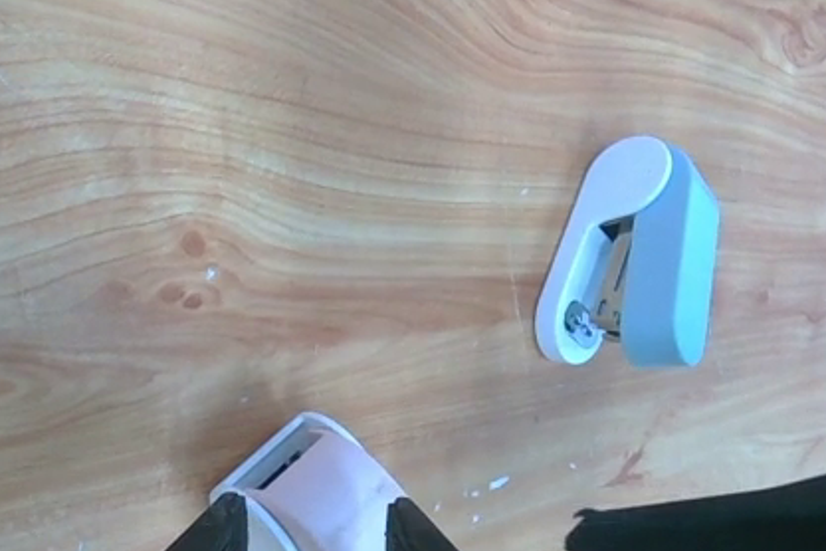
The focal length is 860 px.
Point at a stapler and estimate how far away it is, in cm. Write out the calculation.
Location: (630, 280)
Edges: (558, 244), (714, 261)
Apparent span = sqrt((714 - 558)**2 + (261 - 244)**2) = 157 px
Real span ~ 4.2 cm
Distance from the camera = focal length * real span / apparent span = 860 * 4.2 / 157 = 23.0 cm
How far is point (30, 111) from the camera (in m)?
0.146
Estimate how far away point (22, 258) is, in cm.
14.9
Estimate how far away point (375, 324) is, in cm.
20.8
